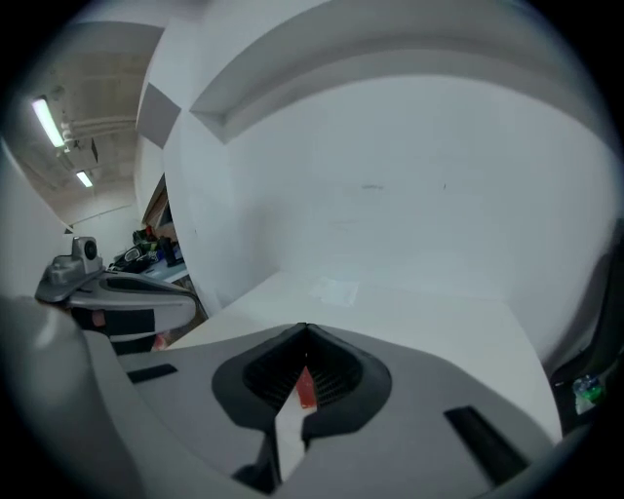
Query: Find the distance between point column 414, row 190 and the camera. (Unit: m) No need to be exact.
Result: 0.28
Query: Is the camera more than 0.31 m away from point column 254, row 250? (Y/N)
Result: Y
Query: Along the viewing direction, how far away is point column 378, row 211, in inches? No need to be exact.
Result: 13
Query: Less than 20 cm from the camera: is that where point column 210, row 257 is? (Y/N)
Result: N
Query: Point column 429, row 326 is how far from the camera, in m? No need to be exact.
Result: 0.25
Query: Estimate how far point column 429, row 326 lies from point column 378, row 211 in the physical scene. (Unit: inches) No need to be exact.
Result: 11
